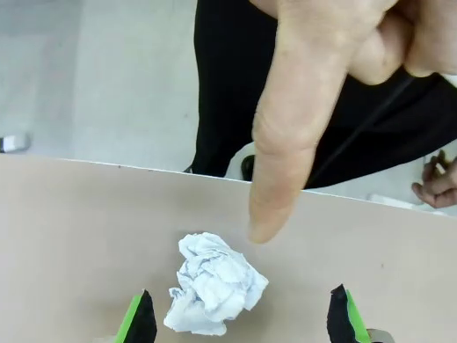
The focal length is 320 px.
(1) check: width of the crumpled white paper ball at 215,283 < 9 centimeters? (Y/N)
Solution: Y
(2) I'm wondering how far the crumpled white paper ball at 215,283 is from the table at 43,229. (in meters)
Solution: 0.112 meters
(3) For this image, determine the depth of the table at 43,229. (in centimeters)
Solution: 17.6 centimeters
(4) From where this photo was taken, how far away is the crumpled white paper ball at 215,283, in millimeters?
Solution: 157 millimeters
